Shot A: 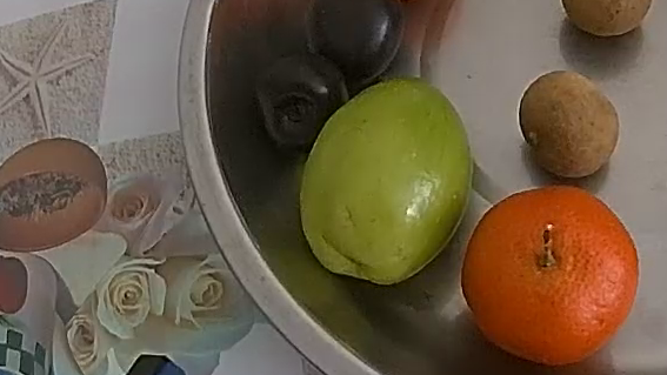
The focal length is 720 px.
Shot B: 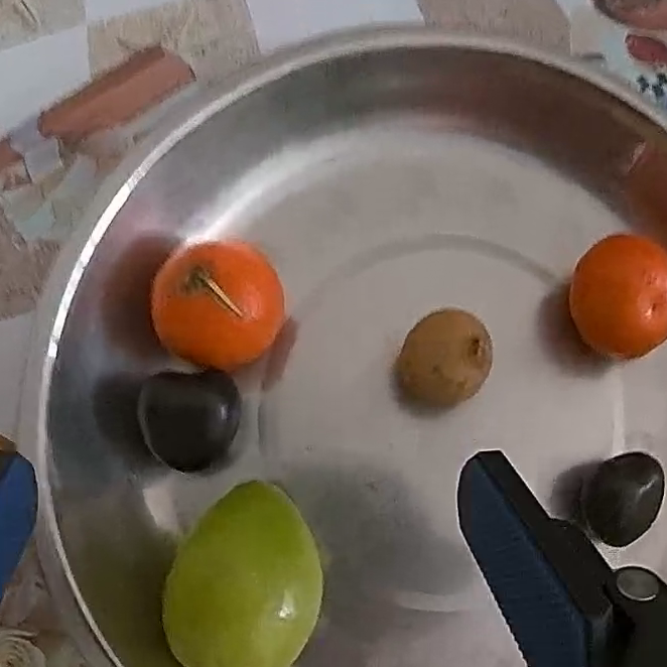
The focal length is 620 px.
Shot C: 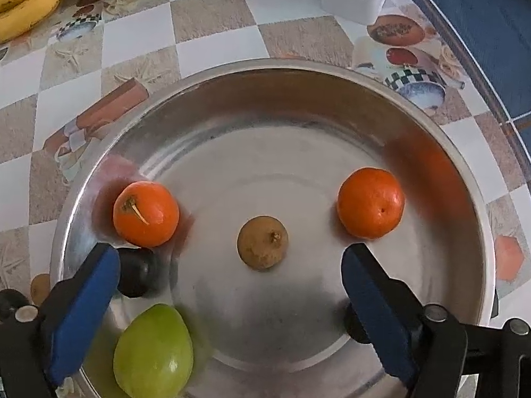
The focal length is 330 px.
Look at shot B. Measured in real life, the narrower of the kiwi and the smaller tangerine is the kiwi.
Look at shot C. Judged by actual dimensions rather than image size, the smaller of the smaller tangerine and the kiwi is the kiwi.
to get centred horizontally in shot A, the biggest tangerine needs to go left.
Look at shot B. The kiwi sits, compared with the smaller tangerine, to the right in the photo.
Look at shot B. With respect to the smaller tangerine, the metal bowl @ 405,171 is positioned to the right in the frame.
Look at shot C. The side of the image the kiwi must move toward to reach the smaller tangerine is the left.
